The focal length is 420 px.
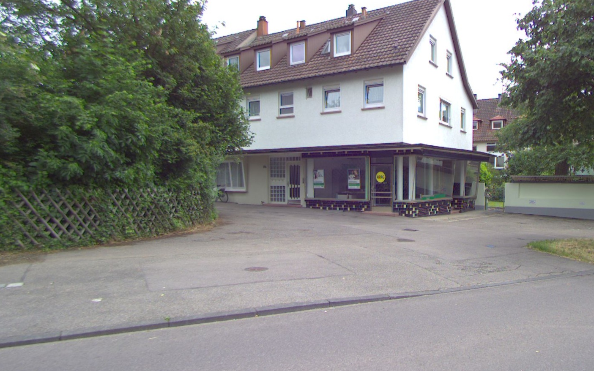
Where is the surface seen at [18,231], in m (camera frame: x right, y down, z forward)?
(-5.25, 0.86, 8.56)

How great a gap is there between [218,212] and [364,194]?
634cm

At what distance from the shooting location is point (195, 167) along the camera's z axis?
12957mm

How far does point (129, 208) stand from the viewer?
34.0 feet

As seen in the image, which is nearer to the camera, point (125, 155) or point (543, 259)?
point (543, 259)

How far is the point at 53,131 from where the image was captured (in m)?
8.48

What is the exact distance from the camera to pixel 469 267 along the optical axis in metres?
7.67

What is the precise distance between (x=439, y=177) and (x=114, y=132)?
16.4 m

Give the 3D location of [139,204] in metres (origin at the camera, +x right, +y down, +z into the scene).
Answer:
(-3.79, 0.46, 10.62)

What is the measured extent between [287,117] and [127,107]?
40.0ft

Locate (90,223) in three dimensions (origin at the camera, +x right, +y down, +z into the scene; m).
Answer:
(-4.40, 0.79, 9.50)

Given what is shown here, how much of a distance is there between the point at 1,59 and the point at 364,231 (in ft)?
29.1

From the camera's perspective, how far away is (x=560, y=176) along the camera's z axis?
20540 millimetres

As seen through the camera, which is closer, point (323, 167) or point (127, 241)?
point (127, 241)

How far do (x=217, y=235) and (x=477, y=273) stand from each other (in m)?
6.27

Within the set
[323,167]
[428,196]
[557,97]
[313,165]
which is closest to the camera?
[557,97]

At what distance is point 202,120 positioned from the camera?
14778 mm

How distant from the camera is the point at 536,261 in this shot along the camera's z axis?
27.0ft

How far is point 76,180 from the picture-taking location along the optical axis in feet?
31.0

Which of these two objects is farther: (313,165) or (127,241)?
(313,165)

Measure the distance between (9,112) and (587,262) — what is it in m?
12.0

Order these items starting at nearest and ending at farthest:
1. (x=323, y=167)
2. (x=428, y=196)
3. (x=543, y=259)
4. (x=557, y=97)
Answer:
(x=543, y=259), (x=557, y=97), (x=428, y=196), (x=323, y=167)

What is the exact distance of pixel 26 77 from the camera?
8.45 m
